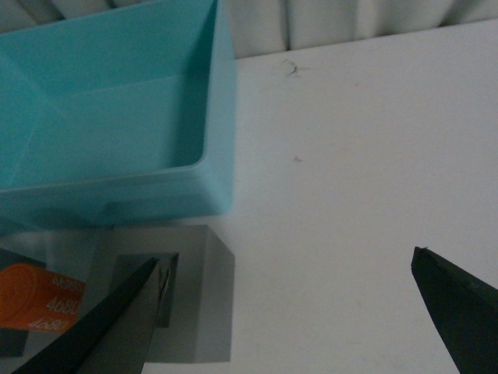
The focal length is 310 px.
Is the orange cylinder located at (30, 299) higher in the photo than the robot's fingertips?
no

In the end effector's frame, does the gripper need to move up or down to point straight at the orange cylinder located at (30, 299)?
down

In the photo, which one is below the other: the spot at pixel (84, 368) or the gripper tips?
the spot at pixel (84, 368)

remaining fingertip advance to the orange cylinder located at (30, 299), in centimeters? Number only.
7.9

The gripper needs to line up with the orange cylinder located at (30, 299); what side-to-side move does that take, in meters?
0.169 to the left

